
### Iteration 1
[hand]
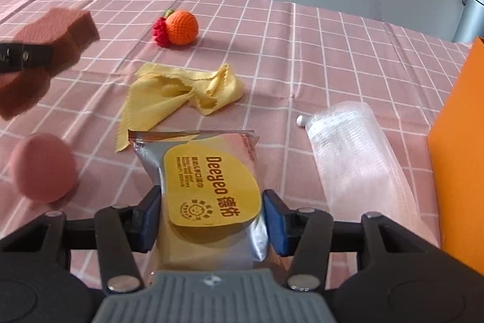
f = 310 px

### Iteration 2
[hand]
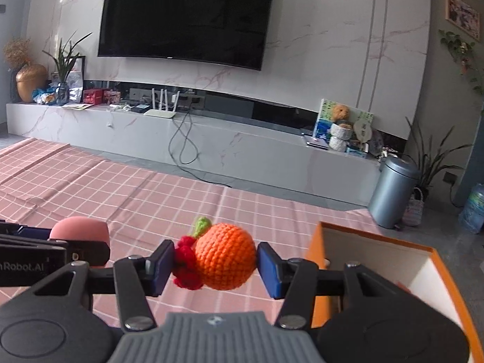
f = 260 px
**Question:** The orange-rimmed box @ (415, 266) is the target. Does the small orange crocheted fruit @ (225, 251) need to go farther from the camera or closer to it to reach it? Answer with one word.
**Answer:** Farther.

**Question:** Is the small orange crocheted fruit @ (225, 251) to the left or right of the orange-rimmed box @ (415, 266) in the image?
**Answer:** Left.

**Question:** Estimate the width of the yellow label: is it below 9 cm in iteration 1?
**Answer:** Yep.

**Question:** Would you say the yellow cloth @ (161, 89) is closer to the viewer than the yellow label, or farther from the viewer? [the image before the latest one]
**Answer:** Farther.

